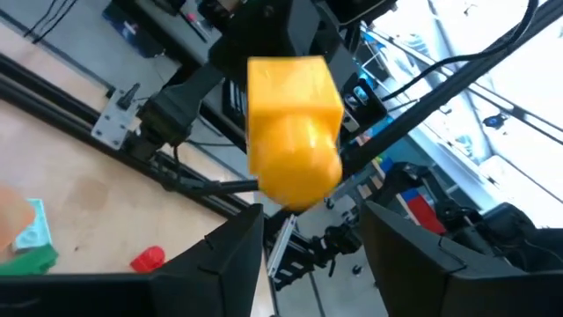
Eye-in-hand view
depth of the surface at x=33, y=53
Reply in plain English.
Approximately 50.9 cm.
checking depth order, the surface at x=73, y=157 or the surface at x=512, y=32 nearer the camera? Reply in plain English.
Closer: the surface at x=73, y=157
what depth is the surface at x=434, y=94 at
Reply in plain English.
58.5 cm.
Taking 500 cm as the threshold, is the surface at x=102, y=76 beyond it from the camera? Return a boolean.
False
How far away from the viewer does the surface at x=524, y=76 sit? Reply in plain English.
The camera is 300.7 cm from the surface at x=524, y=76.
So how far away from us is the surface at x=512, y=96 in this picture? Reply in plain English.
I'd estimate 312.7 cm.
